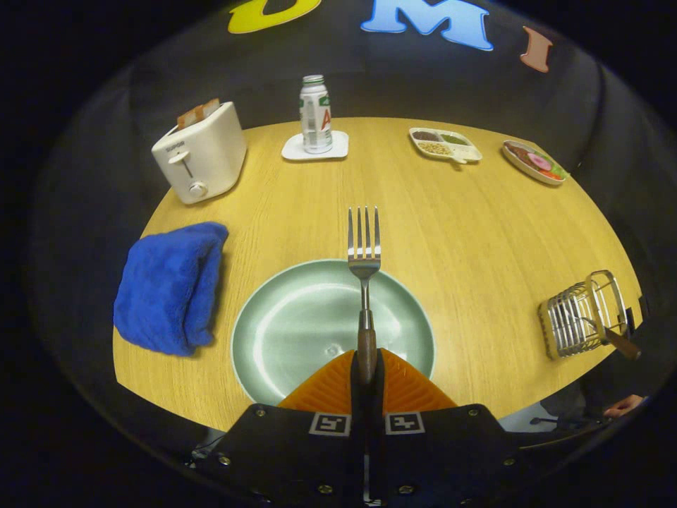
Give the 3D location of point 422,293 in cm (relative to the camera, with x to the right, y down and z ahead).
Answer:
(9.6, 5.2, 24.6)

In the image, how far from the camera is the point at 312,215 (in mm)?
319

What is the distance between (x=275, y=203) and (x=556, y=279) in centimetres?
47.0

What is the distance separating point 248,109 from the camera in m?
0.482

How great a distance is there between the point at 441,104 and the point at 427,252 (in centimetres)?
58.0

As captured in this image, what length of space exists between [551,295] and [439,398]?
11.87 inches

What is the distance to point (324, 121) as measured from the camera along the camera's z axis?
351 mm

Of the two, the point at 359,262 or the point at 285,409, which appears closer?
the point at 285,409

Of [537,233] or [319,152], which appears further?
[319,152]

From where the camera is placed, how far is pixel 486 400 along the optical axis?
0.506 ft

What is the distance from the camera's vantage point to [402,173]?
0.384 metres

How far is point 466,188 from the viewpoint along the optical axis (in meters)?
0.360

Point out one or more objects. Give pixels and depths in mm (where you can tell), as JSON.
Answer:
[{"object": "folded blue towel", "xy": [169, 286]}, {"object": "pale green plate", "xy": [281, 331], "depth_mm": 215}, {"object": "dark-handled utensil", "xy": [619, 343]}, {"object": "round wooden table", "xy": [478, 240], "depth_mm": 287}, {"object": "cream toaster", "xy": [199, 152], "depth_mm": 253}, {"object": "wire cutlery holder", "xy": [580, 316]}]

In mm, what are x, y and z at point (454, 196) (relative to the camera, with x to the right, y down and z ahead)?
(197, -117, 346)

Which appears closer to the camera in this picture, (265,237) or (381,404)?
(381,404)

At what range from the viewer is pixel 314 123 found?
34.9 cm

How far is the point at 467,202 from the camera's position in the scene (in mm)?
336

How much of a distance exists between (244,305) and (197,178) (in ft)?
0.825
